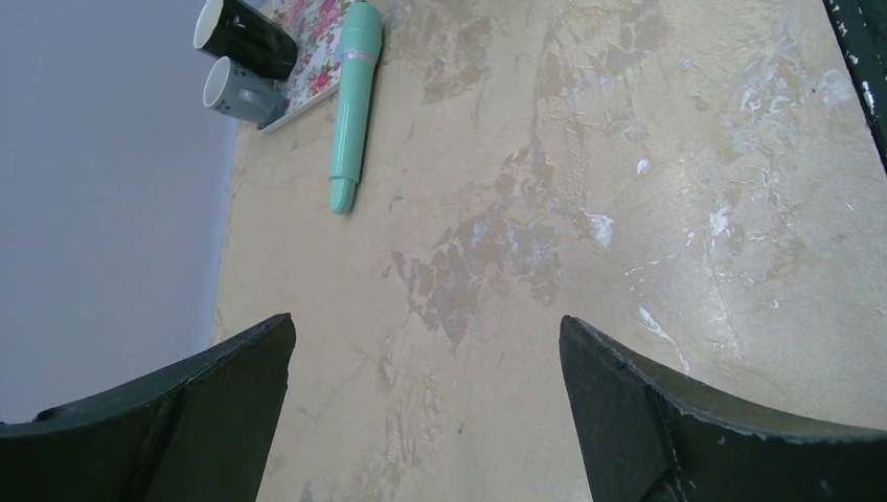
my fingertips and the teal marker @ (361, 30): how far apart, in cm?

43 centimetres.

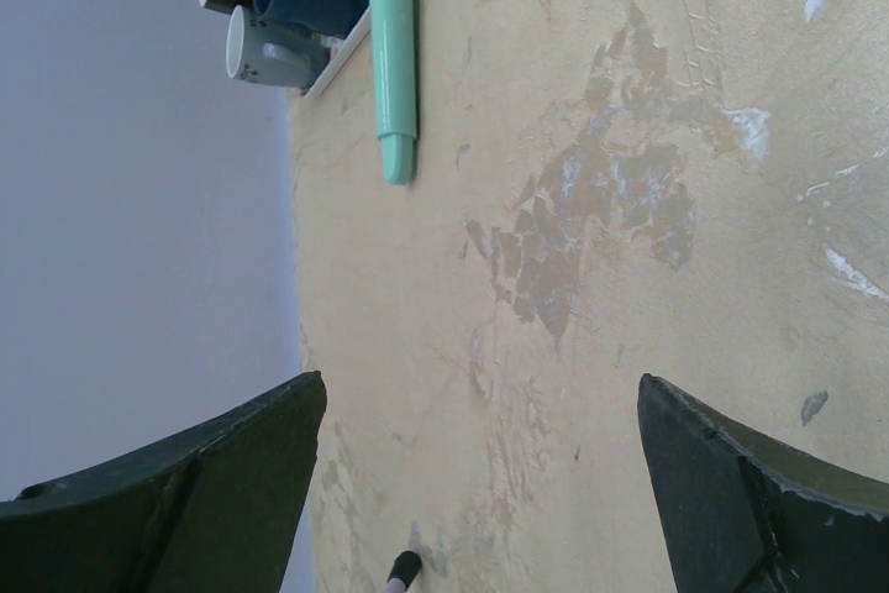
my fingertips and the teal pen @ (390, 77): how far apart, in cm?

33 centimetres.

